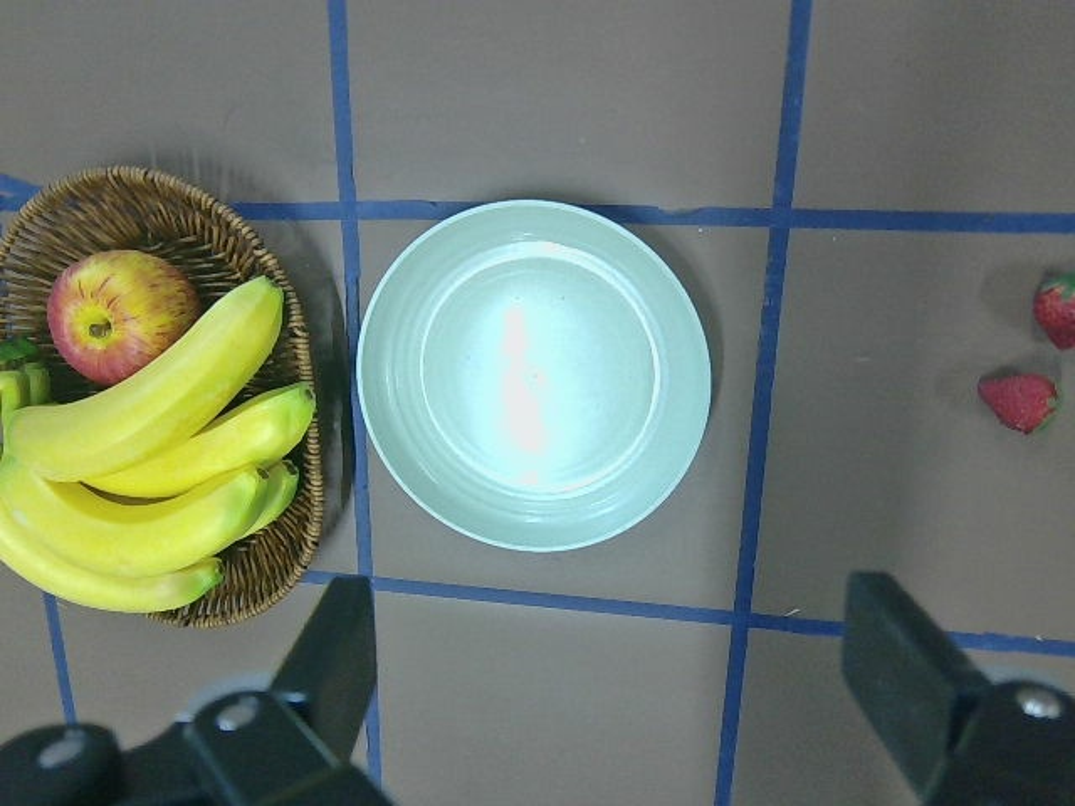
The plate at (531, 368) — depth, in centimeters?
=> 44.7
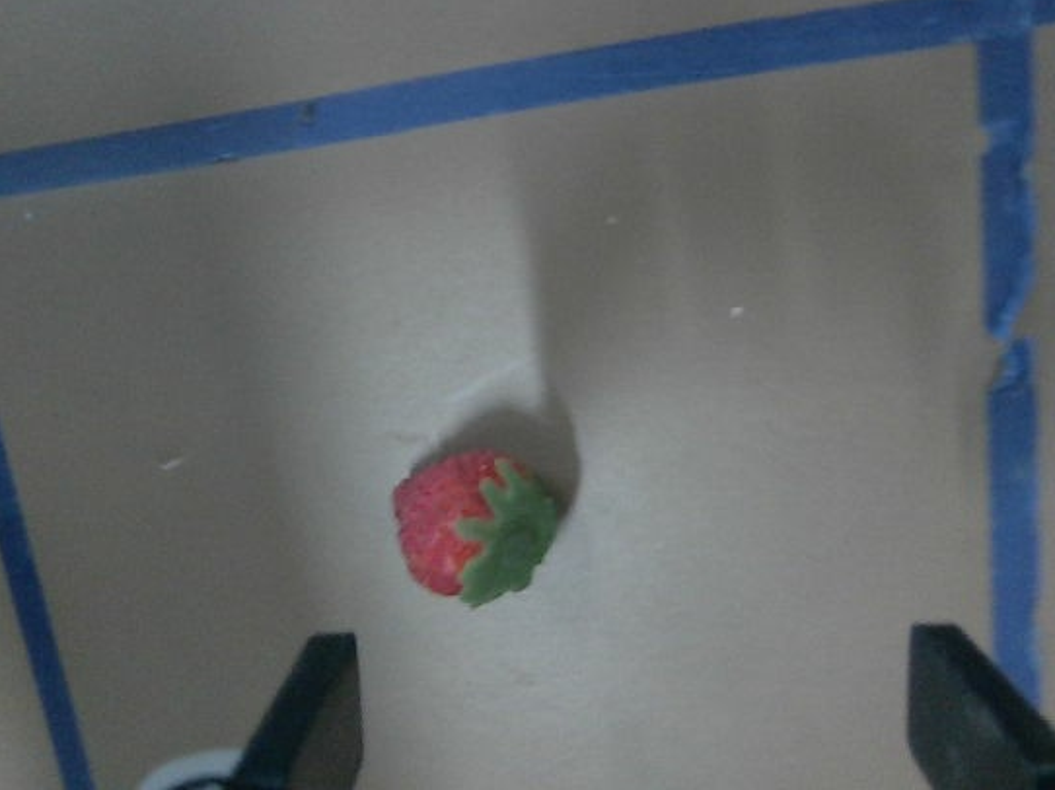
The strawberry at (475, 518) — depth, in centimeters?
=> 17.7
